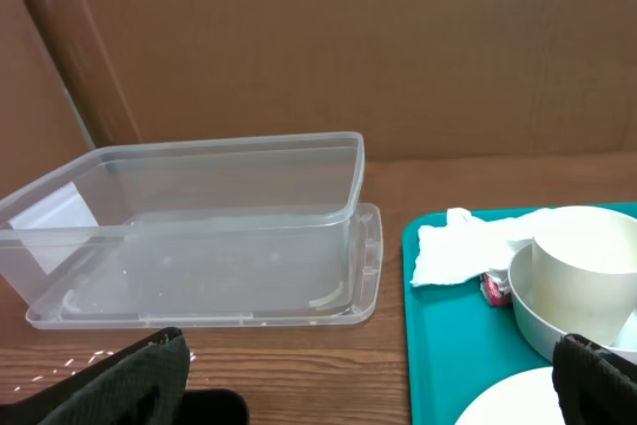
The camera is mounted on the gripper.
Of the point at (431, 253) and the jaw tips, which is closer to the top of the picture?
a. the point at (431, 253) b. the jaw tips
a.
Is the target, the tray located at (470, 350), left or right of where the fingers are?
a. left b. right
b.
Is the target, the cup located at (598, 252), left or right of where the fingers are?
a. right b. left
a.
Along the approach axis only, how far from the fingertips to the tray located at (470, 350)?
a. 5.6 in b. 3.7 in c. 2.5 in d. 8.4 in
a.
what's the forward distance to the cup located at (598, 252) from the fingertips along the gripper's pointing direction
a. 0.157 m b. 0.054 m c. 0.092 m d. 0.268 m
a.
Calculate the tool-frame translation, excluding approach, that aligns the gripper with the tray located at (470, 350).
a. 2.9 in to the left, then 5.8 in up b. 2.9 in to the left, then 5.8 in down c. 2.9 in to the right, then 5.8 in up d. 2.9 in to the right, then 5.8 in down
d.
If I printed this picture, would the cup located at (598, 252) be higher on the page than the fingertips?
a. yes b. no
a.
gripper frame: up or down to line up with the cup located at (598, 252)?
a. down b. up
a.
